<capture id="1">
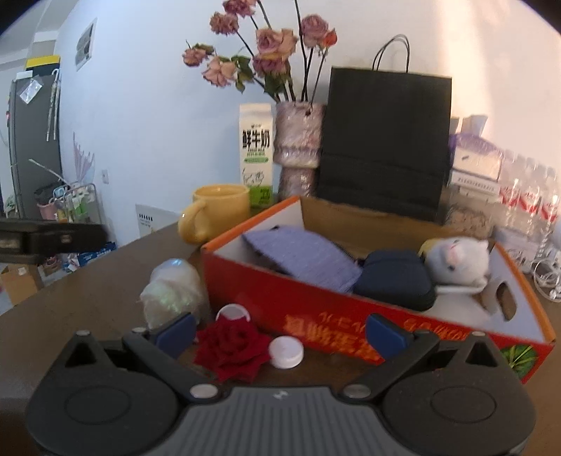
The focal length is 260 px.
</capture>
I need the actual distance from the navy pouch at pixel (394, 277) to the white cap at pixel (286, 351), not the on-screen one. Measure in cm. 11.4
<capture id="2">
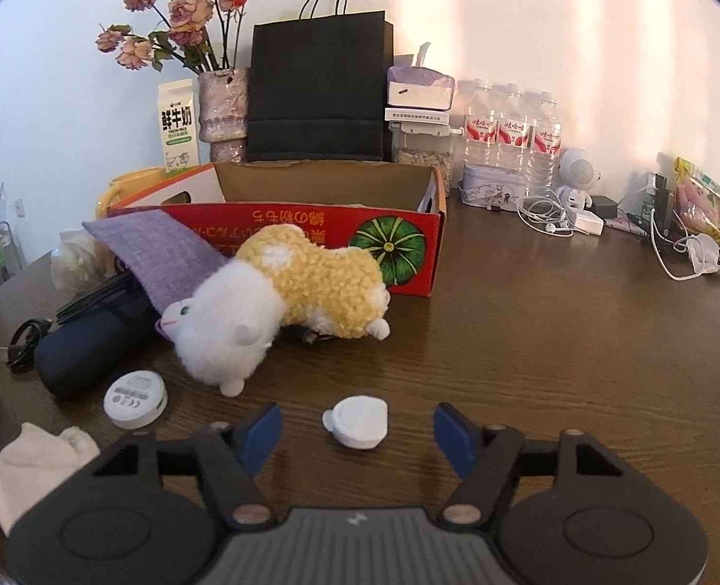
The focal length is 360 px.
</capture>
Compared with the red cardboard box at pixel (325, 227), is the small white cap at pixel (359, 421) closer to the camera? yes
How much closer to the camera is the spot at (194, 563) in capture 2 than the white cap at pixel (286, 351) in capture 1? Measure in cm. 17.0
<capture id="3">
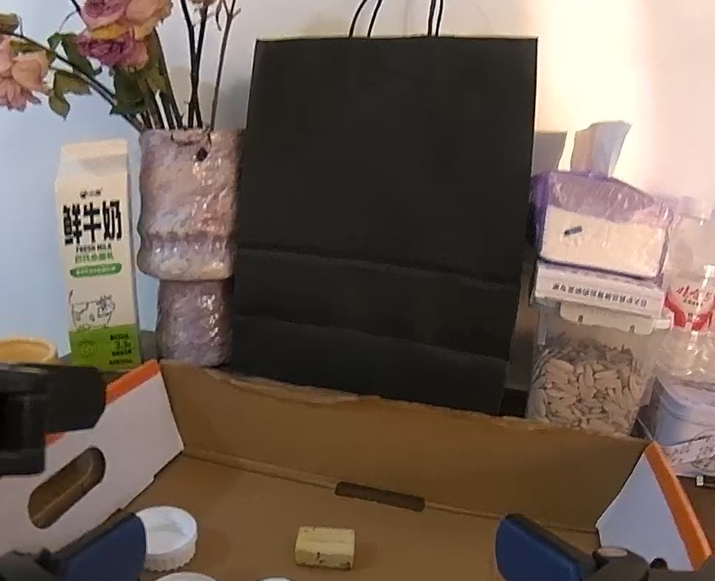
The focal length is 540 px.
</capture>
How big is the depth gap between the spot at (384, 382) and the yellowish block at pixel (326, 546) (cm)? 20.7
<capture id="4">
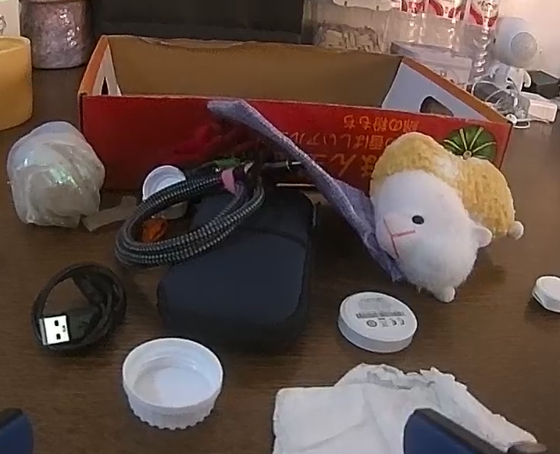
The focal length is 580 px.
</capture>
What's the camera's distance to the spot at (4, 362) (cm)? 24.3
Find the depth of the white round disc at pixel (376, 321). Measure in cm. 29.3
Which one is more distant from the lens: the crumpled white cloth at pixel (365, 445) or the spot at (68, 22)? spot at (68, 22)
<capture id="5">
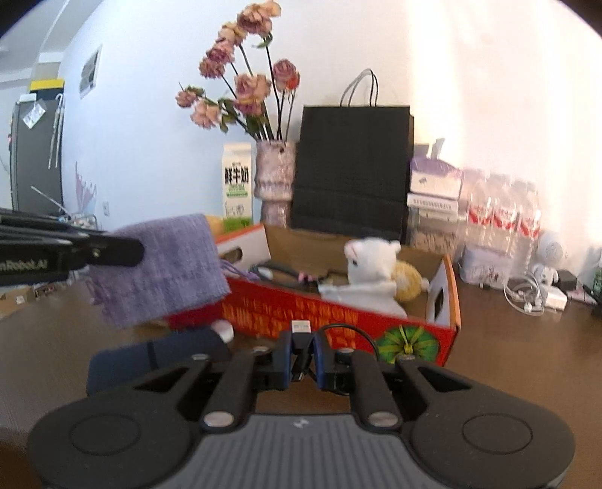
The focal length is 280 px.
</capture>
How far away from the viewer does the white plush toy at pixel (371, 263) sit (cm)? 31.2
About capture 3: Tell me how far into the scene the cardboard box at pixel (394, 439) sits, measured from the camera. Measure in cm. 32.3
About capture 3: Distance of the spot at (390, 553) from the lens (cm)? 27.9
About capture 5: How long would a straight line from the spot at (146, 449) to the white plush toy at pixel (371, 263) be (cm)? 29.6
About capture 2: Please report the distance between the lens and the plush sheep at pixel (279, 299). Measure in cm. 20.3
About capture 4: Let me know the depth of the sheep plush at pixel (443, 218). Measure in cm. 32.0
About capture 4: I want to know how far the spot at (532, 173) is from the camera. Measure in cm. 57.0
